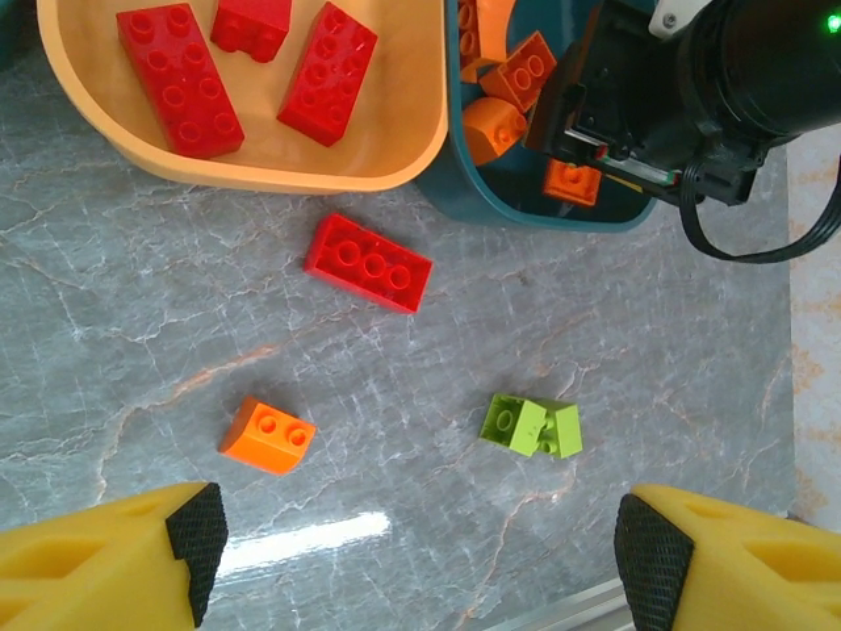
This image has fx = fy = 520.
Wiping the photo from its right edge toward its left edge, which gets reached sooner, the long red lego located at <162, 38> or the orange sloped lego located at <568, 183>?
The orange sloped lego.
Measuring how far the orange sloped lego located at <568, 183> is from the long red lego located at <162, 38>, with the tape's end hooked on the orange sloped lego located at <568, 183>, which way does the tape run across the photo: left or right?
Left.
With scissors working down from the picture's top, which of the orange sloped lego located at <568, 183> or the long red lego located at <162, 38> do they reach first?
The long red lego.
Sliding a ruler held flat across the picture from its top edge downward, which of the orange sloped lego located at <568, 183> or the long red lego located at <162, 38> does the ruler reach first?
The long red lego.
